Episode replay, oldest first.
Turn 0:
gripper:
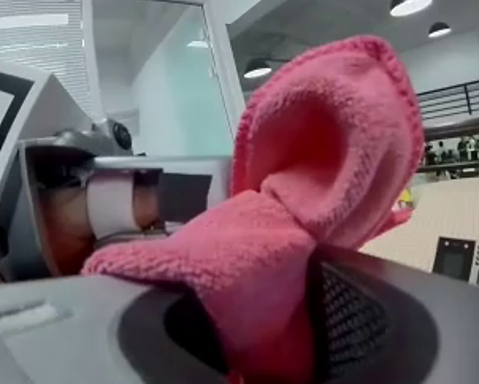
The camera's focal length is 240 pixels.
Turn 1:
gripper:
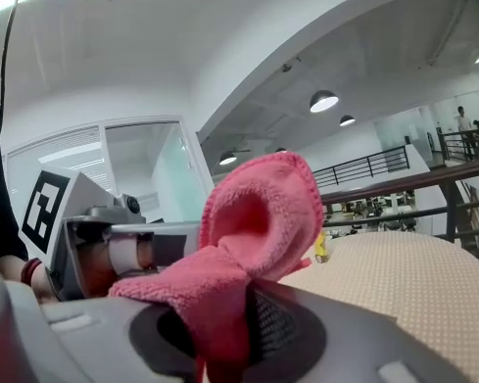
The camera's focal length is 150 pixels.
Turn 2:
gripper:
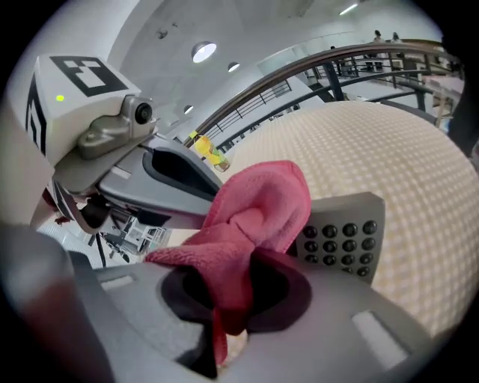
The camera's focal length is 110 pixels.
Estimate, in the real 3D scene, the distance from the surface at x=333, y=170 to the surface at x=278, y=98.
21.0 feet
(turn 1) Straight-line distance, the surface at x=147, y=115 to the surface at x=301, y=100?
15.1 feet
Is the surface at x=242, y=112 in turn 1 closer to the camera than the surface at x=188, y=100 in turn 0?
nope
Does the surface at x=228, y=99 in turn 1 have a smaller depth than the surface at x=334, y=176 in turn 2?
nope
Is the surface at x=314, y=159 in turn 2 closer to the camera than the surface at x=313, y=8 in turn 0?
yep
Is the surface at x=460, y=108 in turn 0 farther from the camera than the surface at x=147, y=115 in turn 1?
yep
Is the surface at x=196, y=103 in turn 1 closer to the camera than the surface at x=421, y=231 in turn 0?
nope
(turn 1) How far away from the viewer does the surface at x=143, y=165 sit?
4.8 feet
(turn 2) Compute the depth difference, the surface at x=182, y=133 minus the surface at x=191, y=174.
17.3 feet
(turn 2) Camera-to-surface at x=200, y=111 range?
16.6 feet
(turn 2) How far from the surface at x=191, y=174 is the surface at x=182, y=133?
22.5 feet
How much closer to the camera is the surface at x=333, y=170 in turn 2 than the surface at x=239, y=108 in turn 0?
5.3 feet
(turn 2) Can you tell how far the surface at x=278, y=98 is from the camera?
14.8 feet
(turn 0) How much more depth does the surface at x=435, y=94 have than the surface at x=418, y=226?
12.5 feet
